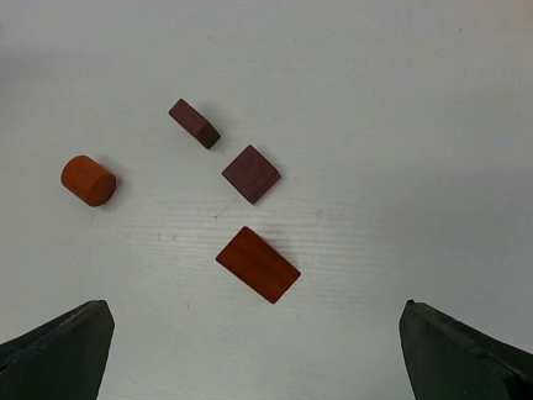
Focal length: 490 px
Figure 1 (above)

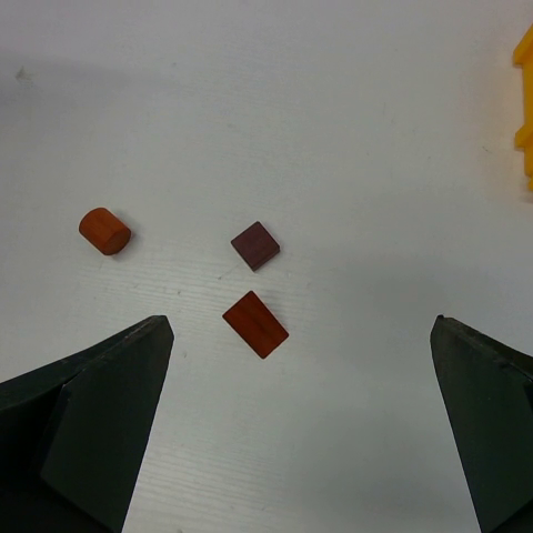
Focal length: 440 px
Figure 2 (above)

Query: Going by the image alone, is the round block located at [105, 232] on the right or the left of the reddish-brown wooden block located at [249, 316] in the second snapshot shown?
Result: left
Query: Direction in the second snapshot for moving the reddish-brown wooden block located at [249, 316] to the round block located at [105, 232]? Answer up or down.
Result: up
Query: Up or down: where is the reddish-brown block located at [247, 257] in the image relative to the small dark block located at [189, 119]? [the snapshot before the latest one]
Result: down
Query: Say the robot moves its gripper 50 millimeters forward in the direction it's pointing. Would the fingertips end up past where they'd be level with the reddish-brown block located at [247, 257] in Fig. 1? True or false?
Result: false
